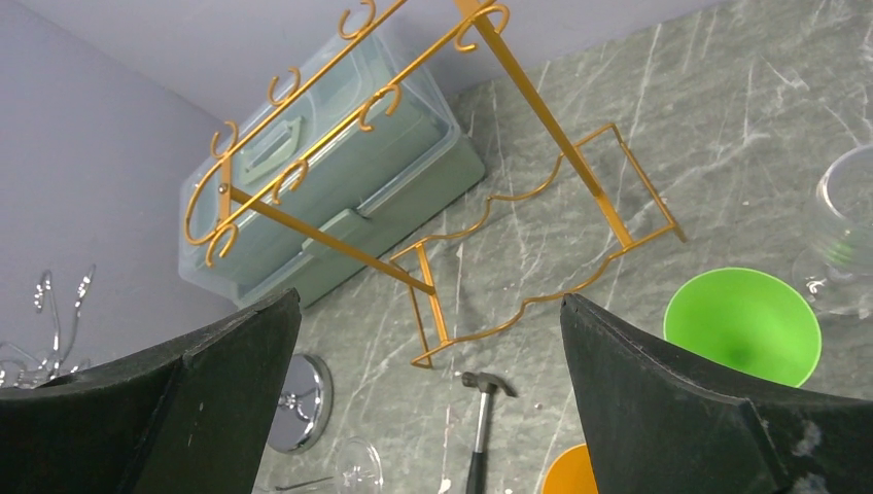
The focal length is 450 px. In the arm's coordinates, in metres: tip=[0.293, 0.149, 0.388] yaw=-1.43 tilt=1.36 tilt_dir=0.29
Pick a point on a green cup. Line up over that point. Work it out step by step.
Green cup: at (740, 319)
Where the gripper would land: (657, 404)
Error right in the image ~ 0.087 m
Error up in the image ~ 0.048 m
Image right, in the arm's axes = (cos(yaw), sin(yaw)) = (cos(-1.43), sin(-1.43)) = (0.140, -0.990)
Image up, in the arm's axes = (-sin(yaw), cos(yaw)) = (0.990, 0.140)
Move = error right * image right + error up * image up = 0.087 * (0.140, -0.990) + 0.048 * (0.990, 0.140) = (0.060, -0.079) m
Goal = tip + move = (0.293, 0.149) + (0.060, -0.079) = (0.353, 0.070) m
Length of the move = sqrt(0.060**2 + (-0.079)**2) = 0.099 m
Already lined up (within 0.02 m)? 0.099 >= 0.02, so no
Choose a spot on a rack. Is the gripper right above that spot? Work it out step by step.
Rack: at (474, 21)
Where the gripper would land: (657, 404)
Error right in the image ~ -0.001 m
Error up in the image ~ 0.179 m
Image right, in the arm's axes = (cos(yaw), sin(yaw)) = (cos(-1.43), sin(-1.43)) = (0.140, -0.990)
Image up, in the arm's axes = (-sin(yaw), cos(yaw)) = (0.990, 0.140)
Move = error right * image right + error up * image up = -0.001 * (0.140, -0.990) + 0.179 * (0.990, 0.140) = (0.177, 0.026) m
Goal = tip + move = (0.293, 0.149) + (0.177, 0.026) = (0.470, 0.175) m
Length of the move = sqrt(0.177**2 + 0.026**2) = 0.179 m
Lined up (within 0.02 m)? 0.179 >= 0.02, so no
